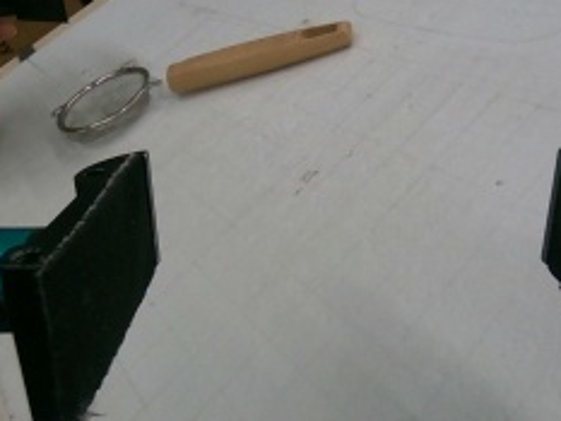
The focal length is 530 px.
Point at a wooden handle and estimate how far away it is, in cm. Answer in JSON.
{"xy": [282, 49], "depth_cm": 30.9}
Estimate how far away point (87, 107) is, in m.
0.39
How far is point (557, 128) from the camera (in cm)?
20.4
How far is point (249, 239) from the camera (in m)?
0.23
